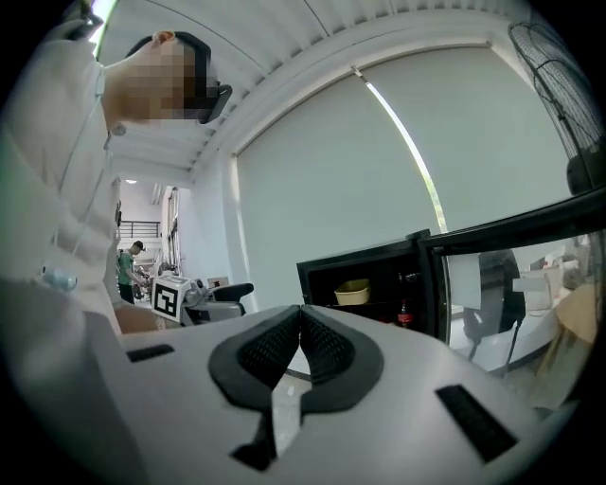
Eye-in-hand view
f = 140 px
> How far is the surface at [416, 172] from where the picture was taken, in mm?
716 mm.
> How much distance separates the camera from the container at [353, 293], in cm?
43.0 cm.
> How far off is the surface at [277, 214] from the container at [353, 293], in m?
1.063 m.
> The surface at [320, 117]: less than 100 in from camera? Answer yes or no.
Yes.
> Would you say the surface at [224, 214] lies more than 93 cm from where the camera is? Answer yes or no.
Yes.
